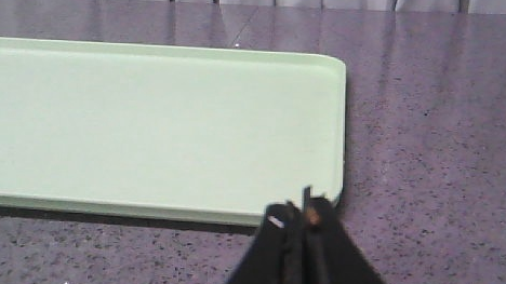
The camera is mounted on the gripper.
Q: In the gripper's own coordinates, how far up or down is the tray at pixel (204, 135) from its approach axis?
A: Move 8.5 centimetres down.
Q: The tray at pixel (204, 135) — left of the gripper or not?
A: yes
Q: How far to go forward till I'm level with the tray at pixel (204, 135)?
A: Something like 24.0 centimetres.
